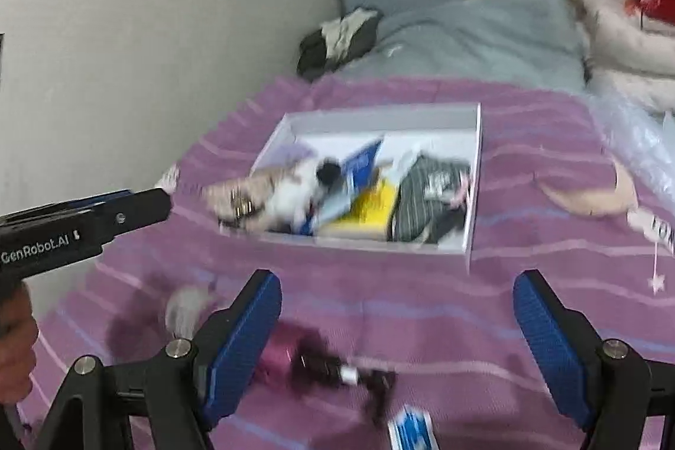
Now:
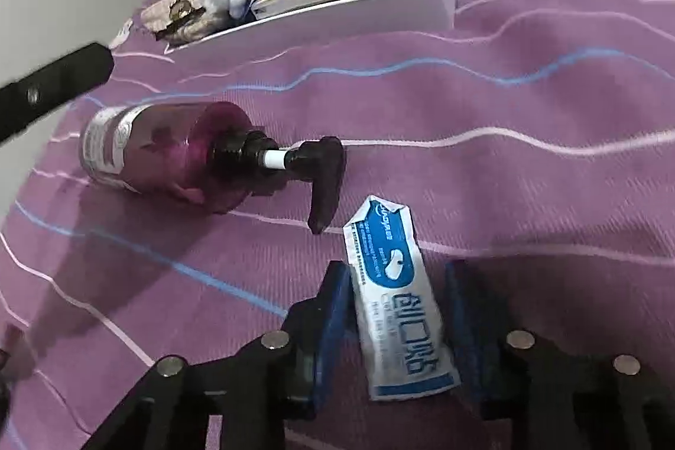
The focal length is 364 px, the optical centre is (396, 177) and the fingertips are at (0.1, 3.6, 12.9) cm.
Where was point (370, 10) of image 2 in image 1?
[410, 258]
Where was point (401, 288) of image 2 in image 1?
out of view
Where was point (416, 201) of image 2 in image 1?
[435, 409]
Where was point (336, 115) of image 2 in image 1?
[385, 344]
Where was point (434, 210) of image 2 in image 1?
[446, 415]
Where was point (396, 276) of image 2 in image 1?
out of view
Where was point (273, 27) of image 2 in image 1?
[331, 252]
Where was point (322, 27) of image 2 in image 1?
[370, 259]
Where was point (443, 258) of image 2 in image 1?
[451, 440]
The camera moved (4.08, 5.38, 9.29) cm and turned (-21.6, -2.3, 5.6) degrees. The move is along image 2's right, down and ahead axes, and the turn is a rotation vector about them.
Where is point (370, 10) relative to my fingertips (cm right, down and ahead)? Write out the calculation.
Same point in image 1: (410, 258)
Lens distortion: too large to triangulate
Depth ≈ 20.9 cm
Right of the camera ≈ -1.6 cm
Down from the camera ≈ -10.3 cm
Offset = (right, down, depth) − fingertips = (-1.6, -10.3, 20.9) − (0.1, 3.6, 12.9) = (-1.7, -13.9, 8.0) cm
If I closed now, would that point be between the fingertips? no
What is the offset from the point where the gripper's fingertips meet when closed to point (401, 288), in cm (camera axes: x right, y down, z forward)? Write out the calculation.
Same point in image 1: out of view, so can't triangulate
Depth ≈ 11.0 cm
Right of the camera ≈ 0.2 cm
Down from the camera ≈ 3.5 cm
Offset = (right, down, depth) − fingertips = (0.2, 3.5, 11.0) − (0.1, 3.6, 12.9) = (0.1, -0.1, -1.9) cm
If I closed now, would that point be between the fingertips? yes
